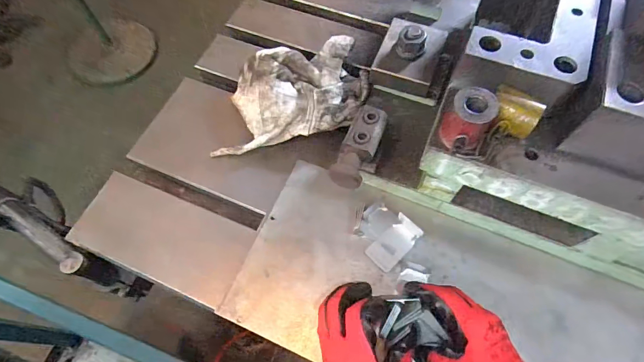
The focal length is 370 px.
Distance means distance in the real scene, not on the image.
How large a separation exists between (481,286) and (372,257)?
12.8 cm

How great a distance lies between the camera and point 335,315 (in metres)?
0.363

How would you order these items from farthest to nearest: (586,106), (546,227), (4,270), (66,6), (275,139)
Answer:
1. (66,6)
2. (4,270)
3. (275,139)
4. (546,227)
5. (586,106)

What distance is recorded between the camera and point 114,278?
51.6 centimetres

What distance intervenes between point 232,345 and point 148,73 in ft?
4.318

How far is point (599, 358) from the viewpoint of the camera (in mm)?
399

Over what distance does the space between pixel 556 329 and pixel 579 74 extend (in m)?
0.271

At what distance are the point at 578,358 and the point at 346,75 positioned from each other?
45.6 centimetres

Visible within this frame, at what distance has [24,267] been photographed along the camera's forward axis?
3.862ft

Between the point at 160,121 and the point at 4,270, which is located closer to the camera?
the point at 160,121

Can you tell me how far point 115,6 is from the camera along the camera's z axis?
1.690 meters

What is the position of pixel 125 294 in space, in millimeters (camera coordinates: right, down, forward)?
(-278, 160, 527)

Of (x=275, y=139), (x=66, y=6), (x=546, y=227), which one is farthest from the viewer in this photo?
(x=66, y=6)

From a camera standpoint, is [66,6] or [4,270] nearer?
[4,270]

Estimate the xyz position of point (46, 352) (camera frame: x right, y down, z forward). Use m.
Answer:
(-0.760, 0.475, 1.031)

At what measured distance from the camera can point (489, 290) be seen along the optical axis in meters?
0.425

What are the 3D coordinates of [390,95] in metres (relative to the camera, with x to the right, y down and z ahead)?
(0.093, -0.117, 0.509)

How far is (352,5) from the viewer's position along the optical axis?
2.073ft

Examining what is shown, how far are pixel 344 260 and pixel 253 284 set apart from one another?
11.1cm

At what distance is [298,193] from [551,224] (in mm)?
298

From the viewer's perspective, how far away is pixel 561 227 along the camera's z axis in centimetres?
41.3

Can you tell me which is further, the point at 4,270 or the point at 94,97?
the point at 94,97

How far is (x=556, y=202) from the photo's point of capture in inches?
14.18
